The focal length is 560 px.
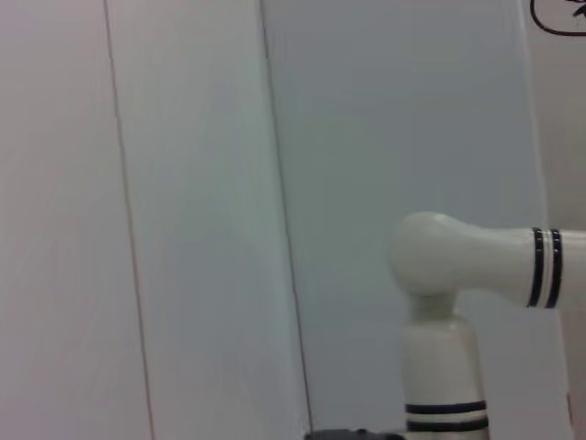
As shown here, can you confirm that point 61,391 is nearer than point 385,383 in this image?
Yes

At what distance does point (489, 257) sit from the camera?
0.461m

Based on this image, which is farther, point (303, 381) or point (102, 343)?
point (303, 381)

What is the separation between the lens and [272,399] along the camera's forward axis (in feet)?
2.633

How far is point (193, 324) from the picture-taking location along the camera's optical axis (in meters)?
0.646

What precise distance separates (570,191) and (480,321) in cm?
107.9

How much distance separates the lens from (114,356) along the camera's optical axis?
0.523 meters

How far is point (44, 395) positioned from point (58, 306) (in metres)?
0.071

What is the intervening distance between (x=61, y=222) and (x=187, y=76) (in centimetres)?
29.2

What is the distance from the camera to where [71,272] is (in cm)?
48.8

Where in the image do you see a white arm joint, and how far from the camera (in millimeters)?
(459, 261), 464 millimeters

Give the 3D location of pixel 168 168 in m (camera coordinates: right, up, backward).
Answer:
(-0.142, 0.059, -0.642)

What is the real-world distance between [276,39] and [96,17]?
42.4cm

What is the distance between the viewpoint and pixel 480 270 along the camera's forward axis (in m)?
0.463

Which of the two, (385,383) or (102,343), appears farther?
(385,383)

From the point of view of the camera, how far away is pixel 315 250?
35.85 inches

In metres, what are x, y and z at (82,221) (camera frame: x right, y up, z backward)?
(-0.190, -0.001, -0.507)

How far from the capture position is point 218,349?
689 millimetres
